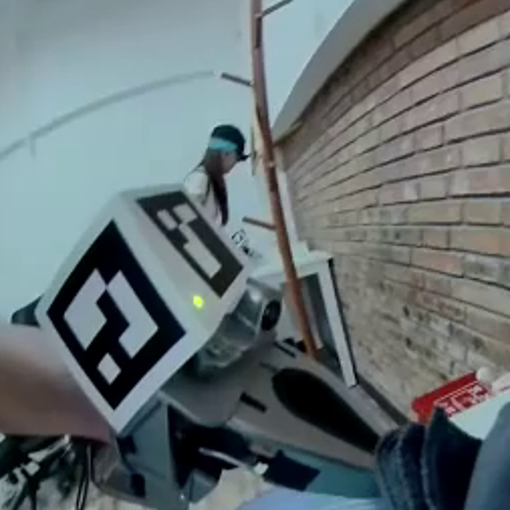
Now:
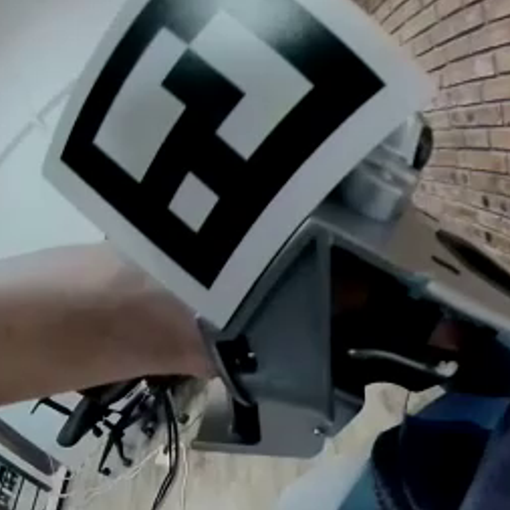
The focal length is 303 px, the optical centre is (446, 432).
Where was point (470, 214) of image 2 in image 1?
[394, 320]
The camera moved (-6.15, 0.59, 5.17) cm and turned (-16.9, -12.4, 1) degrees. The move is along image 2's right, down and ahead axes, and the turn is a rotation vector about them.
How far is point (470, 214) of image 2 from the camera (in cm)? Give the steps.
In image 1: (394, 320)
Lens distortion: too large to triangulate
Estimated depth ≈ 85.0 cm
